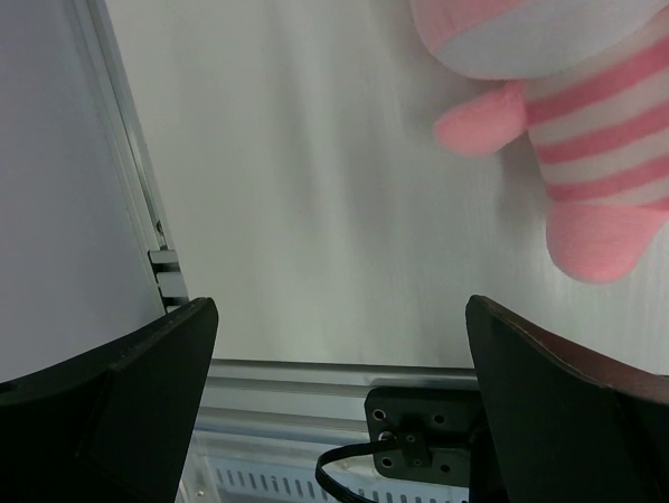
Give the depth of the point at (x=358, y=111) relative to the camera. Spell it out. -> two hundred forty millimetres
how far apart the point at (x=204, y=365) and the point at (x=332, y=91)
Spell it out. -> one hundred sixty-seven millimetres
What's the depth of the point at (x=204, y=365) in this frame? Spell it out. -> one hundred thirty-seven millimetres
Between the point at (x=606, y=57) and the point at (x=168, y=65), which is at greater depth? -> the point at (x=168, y=65)
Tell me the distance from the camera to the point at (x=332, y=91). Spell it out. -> two hundred forty-one millimetres
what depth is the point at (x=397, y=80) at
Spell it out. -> two hundred twenty-eight millimetres
